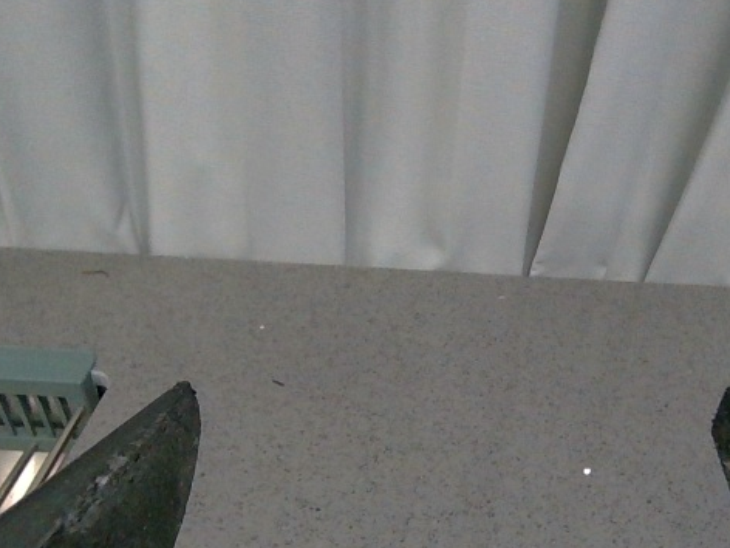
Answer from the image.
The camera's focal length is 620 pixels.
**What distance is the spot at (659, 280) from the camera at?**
64.8 cm

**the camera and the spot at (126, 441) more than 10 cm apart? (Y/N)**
N

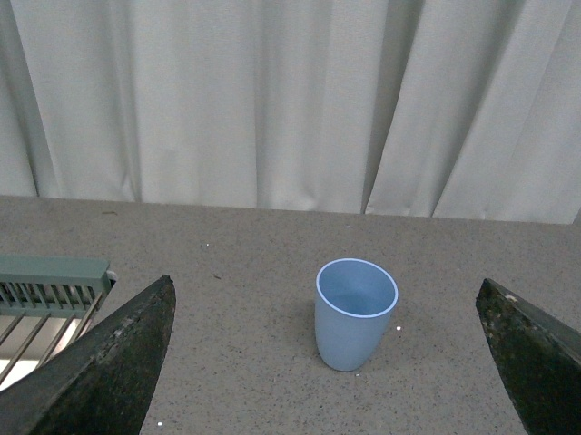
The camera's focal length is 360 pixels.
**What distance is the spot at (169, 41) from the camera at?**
49.4 cm

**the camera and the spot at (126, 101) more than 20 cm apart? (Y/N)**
Y

